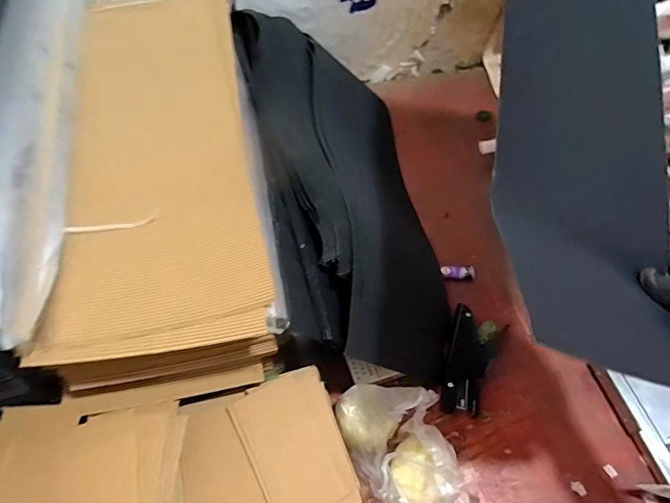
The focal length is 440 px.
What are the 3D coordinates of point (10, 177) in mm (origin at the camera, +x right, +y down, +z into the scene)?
(-318, -72, 431)

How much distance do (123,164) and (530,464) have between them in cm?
61.6

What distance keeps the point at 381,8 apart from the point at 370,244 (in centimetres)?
54.7

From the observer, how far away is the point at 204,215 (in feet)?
1.589

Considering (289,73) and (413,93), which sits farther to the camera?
(413,93)

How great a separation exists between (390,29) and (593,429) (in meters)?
0.783

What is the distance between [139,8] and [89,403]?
24.18 inches

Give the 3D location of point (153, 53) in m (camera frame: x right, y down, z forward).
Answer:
(-0.268, -0.290, 0.657)

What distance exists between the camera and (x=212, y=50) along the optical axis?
2.133 ft

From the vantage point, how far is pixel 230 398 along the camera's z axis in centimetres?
49.8

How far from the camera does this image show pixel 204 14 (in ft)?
2.304

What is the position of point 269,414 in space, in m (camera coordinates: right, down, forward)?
(-0.073, 0.181, 0.485)

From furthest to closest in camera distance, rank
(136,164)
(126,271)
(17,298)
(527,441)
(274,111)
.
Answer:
(274,111)
(527,441)
(136,164)
(126,271)
(17,298)

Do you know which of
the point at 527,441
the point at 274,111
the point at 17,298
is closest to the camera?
the point at 17,298

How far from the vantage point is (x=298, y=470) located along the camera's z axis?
1.501ft

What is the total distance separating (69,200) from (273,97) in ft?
1.058

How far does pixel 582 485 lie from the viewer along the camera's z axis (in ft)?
1.765

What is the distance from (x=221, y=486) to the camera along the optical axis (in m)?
0.448

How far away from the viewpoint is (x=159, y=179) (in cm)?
50.7

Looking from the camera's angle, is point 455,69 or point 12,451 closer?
point 12,451

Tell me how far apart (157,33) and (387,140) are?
16.36 inches

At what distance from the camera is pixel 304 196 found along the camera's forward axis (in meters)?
0.564
